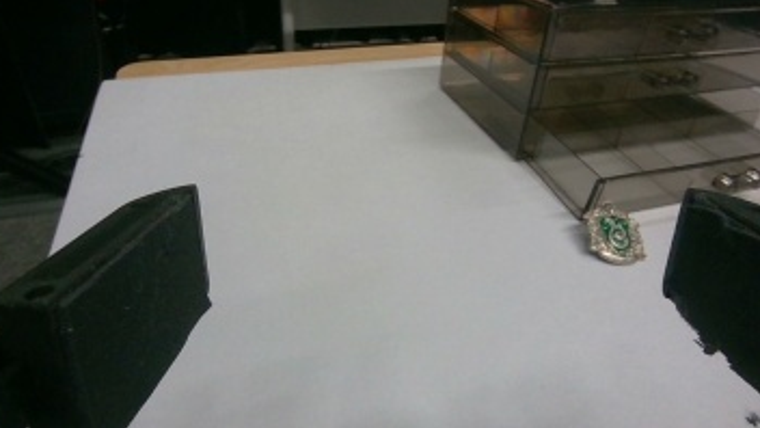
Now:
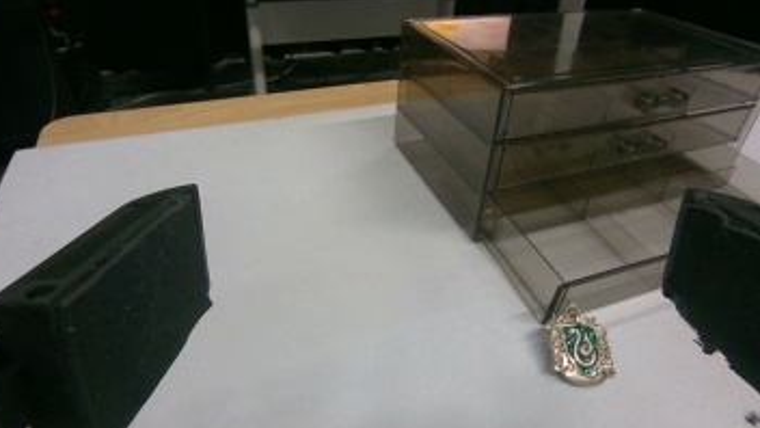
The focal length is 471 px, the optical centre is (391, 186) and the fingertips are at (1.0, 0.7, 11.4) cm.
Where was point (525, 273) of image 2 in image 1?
[565, 184]
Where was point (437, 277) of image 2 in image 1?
[484, 185]
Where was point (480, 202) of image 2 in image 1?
[523, 121]
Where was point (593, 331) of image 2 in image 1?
[626, 221]
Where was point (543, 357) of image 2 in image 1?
[580, 243]
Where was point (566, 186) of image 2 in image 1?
[601, 117]
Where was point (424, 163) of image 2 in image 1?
[469, 101]
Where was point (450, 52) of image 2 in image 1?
out of view
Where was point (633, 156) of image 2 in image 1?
[665, 90]
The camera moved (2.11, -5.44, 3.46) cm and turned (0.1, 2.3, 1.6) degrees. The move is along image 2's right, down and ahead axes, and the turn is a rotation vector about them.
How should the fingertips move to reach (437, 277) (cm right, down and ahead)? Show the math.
Match in image 1: (484, 185)
Lens distortion: small
Corrected for the turn = (484, 185) rotated by (-0.1, -2.3, -1.6) degrees = (464, 184)
Parallax in y = 184 - 277 = -93 px
Pixels from centre = 184 - 186 = -2 px
Depth = (focal length × move down - pixels from centre × move ahead) / parallax = (471 × (-5.44) - (-2) × 3.46) / (-93) = (-2562.24 - (-6.92)) / (-93) = -2555.32 / (-93) = 27.5 cm
Right of the camera = (x - centre x) × depth / focal length = (437 - 391) × 27.5 / 471 = 2.7 cm
Down from the camera = (y - centre y) × depth / focal length = (277 - 186) × 27.5 / 471 = 5.3 cm
Offset = (right, down, depth) - fingertips = (2.7, 5.3, 27.5) - (1.0, 0.7, 11.4) = (1.7, 4.6, 16.1) cm
If I closed now, would that point be between the fingertips? no
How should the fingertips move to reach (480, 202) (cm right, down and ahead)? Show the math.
Match in image 1: (523, 121)
Lens distortion: small
Corrected for the turn = (523, 121) rotated by (-0.1, -2.3, -1.6) degrees = (501, 119)
Parallax in y = 119 - 202 = -83 px
Pixels from centre = 119 - 186 = -67 px
Depth = (focal length × move down - pixels from centre × move ahead) / parallax = (471 × (-5.44) - (-67) × 3.46) / (-83) = (-2562.24 - (-231.82)) / (-83) = -2330.42 / (-83) = 28.1 cm
Right of the camera = (x - centre x) × depth / focal length = (480 - 391) × 28.1 / 471 = 5.3 cm
Down from the camera = (y - centre y) × depth / focal length = (202 - 186) × 28.1 / 471 = 1.0 cm
Offset = (right, down, depth) - fingertips = (5.3, 1.0, 28.1) - (1.0, 0.7, 11.4) = (4.3, 0.3, 16.7) cm
If I closed now, would that point be between the fingertips? no
